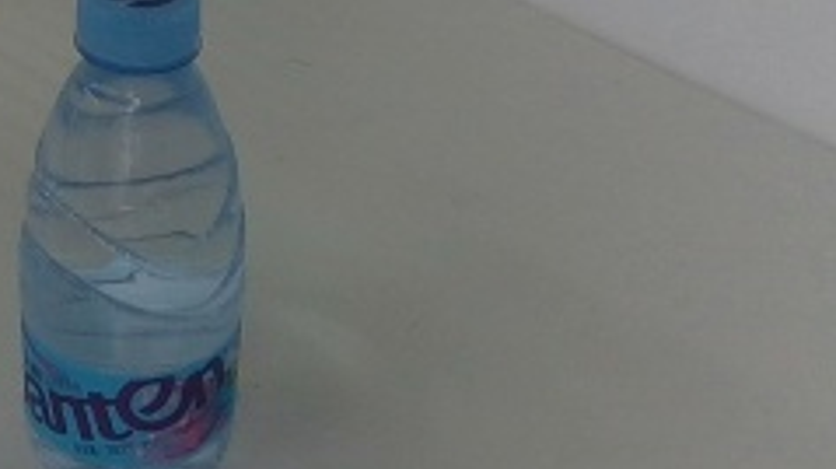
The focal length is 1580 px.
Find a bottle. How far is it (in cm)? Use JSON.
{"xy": [131, 243], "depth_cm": 41.2}
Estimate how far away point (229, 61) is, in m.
0.677
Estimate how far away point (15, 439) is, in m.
0.499
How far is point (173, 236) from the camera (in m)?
0.414
